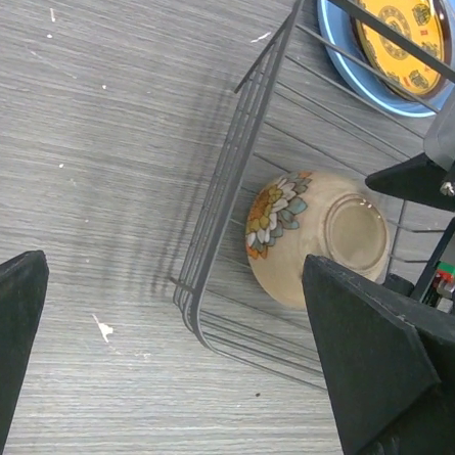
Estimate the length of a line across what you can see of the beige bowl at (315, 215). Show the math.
Real size ≈ 10.1 cm
Edges: (249, 259), (377, 208)
Size in the image = √((377 - 249)² + (259 - 208)²) = 138 px
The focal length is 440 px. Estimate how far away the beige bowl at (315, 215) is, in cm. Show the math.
Distance from the camera = focal length · real size / size in the image = 440 · 10.1 / 138 = 32.2 cm
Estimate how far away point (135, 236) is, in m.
0.347
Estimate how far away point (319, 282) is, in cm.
13.3
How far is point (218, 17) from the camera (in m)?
0.395
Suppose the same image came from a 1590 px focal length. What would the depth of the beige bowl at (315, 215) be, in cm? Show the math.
Distance from the camera = focal length · real size / size in the image = 1590 · 10.1 / 138 = 116.4 cm
